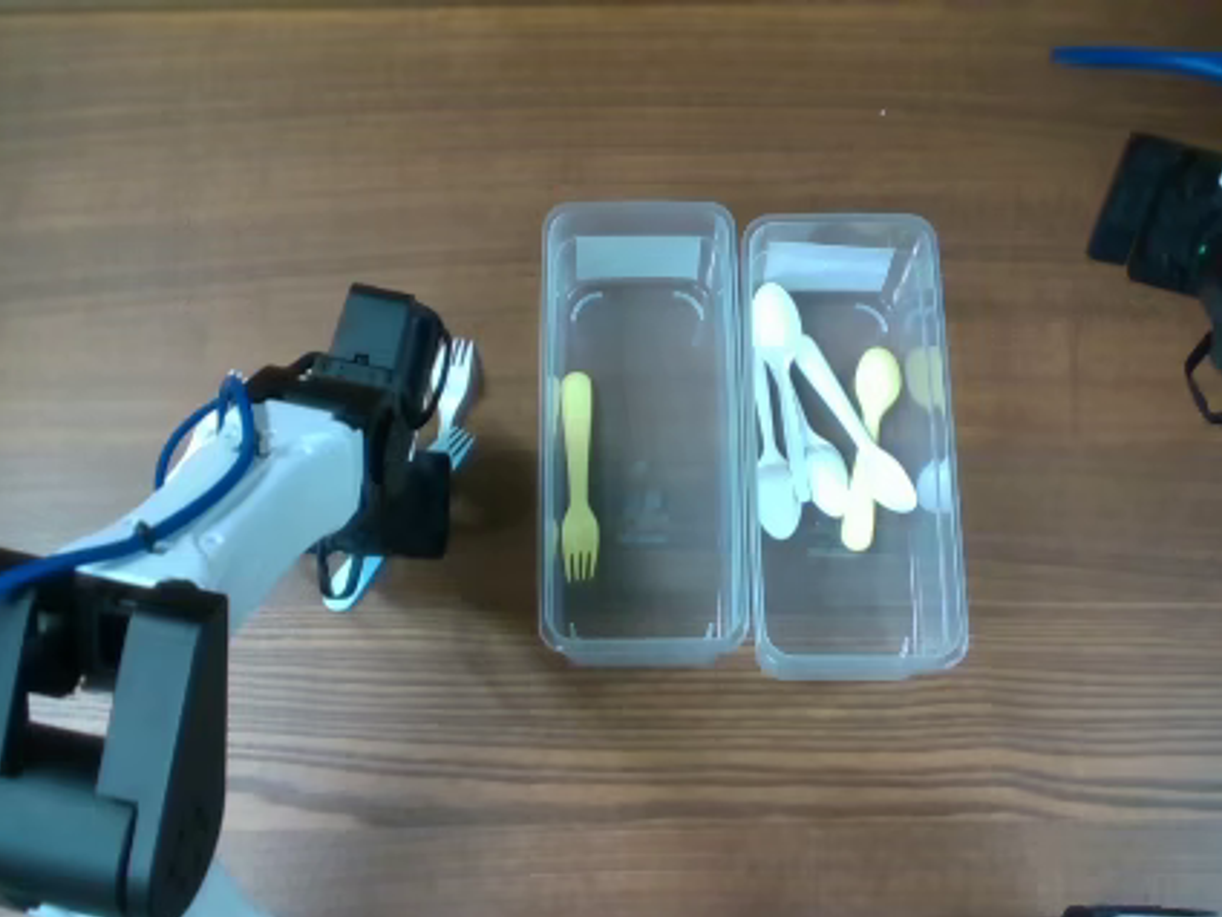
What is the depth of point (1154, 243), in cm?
66.6
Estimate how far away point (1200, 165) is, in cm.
64.4
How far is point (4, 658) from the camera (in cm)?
45.9
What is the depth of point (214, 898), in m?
0.591
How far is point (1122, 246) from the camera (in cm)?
69.7
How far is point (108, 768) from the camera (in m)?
0.456
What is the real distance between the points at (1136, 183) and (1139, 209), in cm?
1.4
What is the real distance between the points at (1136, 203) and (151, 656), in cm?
52.7
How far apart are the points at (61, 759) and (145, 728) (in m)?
0.041
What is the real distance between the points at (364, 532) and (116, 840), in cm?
35.3
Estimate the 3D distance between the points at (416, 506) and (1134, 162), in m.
0.458
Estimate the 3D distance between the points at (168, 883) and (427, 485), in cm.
40.1
